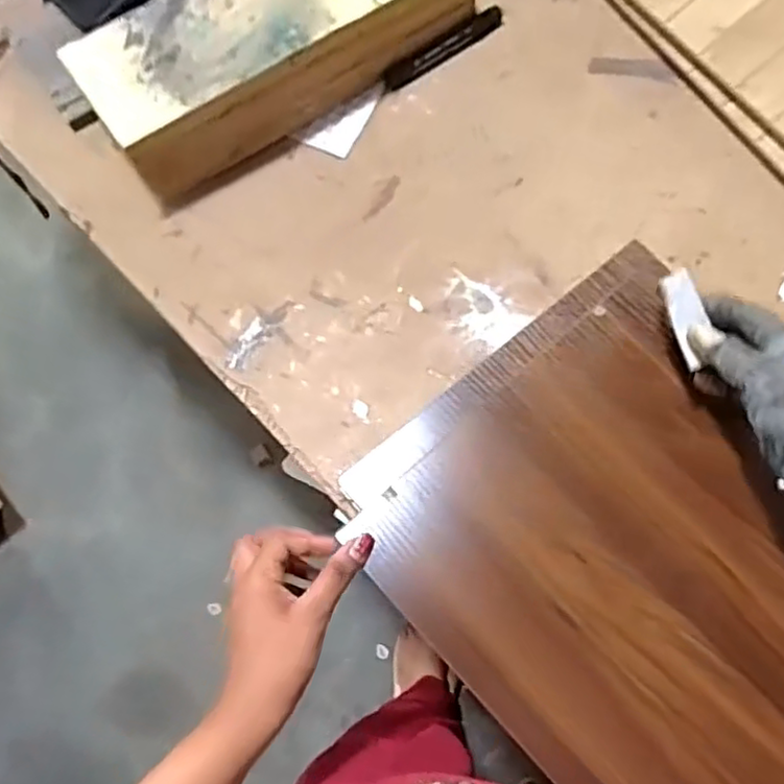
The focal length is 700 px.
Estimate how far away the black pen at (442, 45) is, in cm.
63.7
